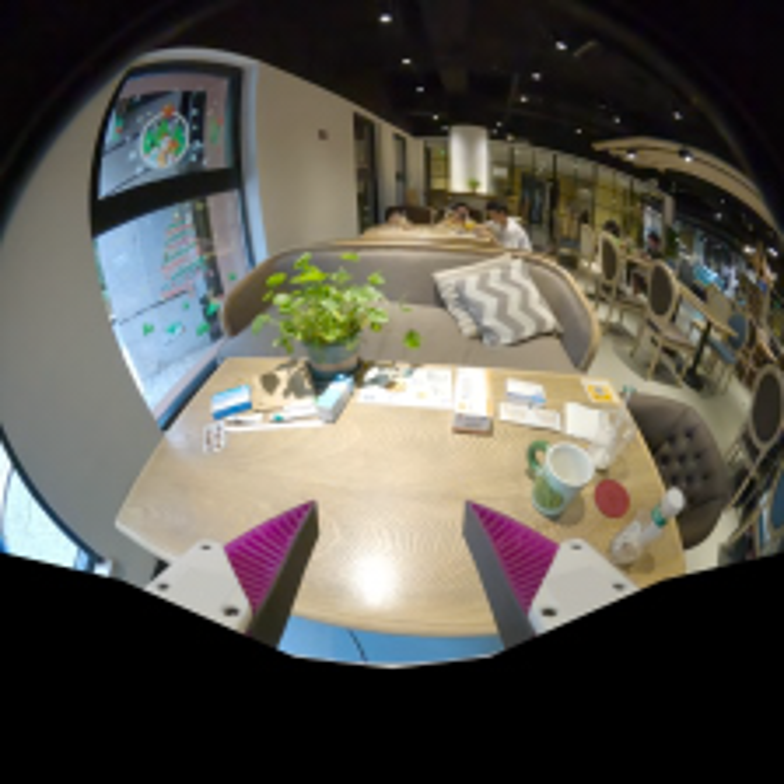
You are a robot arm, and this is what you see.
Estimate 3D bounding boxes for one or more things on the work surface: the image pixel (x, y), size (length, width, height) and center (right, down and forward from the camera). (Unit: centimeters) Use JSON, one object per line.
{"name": "white and green mug", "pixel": [568, 467], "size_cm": [10.6, 10.3, 9.5], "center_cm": [27.1, 14.2, 44.4]}

